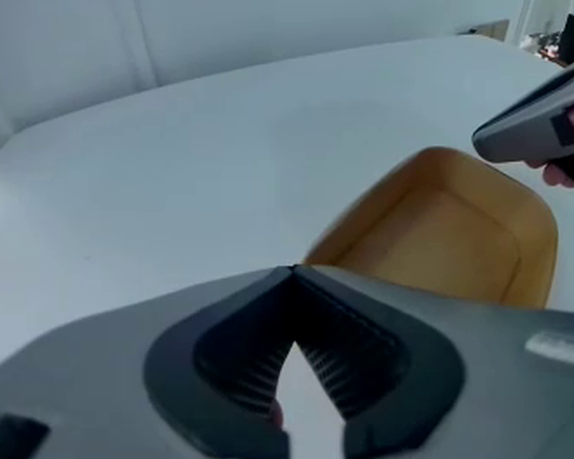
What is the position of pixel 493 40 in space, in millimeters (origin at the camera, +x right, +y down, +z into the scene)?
(600, -480, 491)

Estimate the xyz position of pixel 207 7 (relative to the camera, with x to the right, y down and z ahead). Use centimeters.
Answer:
(-14.2, -37.2, 33.0)

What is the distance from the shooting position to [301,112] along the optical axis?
1.033 ft

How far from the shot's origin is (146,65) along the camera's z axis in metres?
0.363

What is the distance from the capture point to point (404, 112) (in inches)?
12.26

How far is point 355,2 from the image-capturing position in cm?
43.1

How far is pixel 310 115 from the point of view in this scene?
310 millimetres

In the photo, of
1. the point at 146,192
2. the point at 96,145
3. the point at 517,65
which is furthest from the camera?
the point at 517,65

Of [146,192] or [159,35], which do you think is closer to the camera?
[146,192]

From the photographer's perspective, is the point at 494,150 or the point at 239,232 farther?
the point at 239,232

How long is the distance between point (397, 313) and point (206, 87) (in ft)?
1.343

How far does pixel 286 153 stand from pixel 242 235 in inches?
4.20

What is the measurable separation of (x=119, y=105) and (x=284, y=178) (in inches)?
12.42

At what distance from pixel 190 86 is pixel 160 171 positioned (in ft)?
0.660

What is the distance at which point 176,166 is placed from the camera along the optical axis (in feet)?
0.876

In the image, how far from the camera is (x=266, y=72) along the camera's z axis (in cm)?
38.7

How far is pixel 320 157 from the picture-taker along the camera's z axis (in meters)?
0.269

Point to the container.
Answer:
(449, 239)
